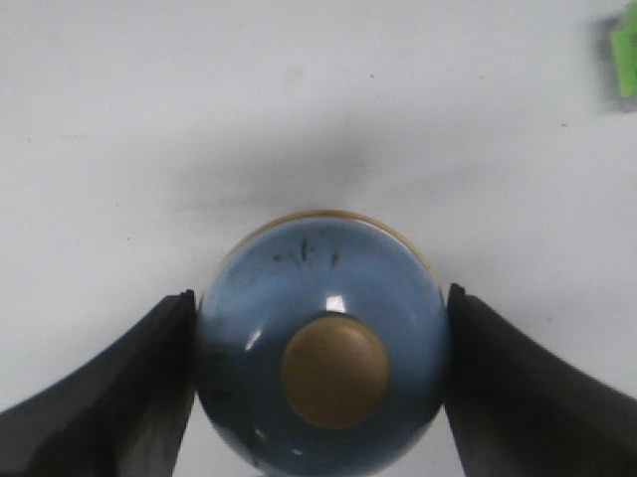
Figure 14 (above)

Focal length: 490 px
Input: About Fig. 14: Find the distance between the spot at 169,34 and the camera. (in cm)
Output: 18.1
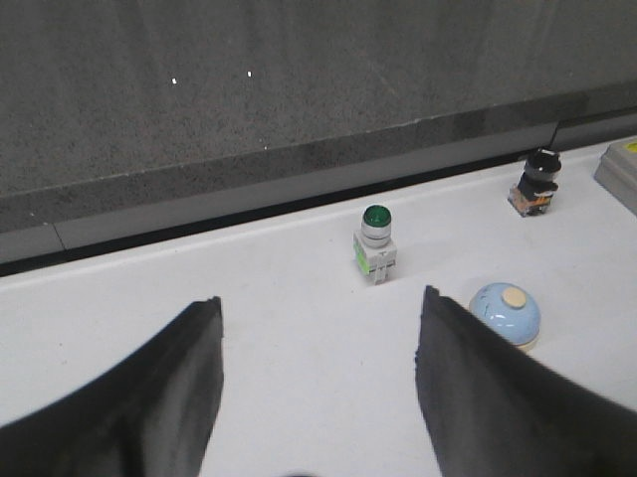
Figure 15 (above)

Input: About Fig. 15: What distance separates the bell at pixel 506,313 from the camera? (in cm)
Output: 41.1
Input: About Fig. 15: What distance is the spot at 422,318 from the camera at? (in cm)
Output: 11.9
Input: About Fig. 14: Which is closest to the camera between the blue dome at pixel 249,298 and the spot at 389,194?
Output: blue dome at pixel 249,298
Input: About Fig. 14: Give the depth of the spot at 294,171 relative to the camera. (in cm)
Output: 18.4
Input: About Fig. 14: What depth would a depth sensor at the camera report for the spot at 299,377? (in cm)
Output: 9.1
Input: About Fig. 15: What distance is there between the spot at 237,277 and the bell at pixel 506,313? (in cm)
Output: 25.0
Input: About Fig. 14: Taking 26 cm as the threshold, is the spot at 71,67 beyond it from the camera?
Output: no
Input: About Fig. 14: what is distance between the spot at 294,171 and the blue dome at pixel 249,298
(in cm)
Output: 9.5
